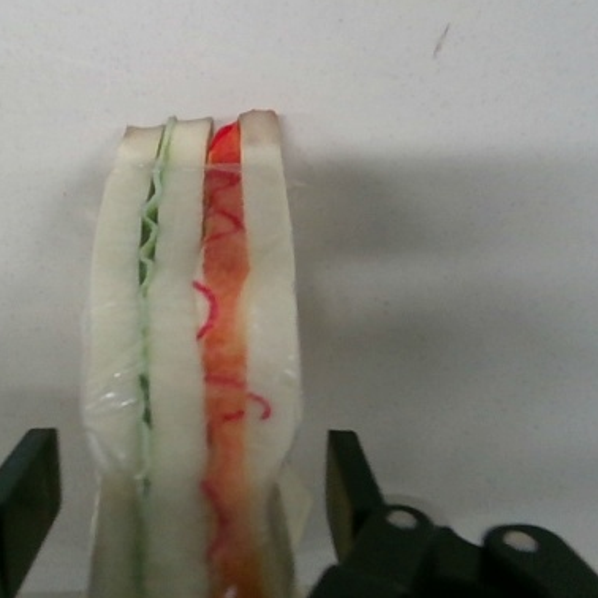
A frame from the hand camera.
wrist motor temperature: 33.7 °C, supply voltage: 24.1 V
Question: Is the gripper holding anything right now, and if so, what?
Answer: No, it's holding nothing

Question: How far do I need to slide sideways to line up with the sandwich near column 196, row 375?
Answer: Right 0.3 centimeters.

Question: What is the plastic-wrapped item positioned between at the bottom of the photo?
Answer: The two black gripper fingers

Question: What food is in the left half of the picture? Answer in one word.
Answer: Sandwich

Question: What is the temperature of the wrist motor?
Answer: 33.7 °C

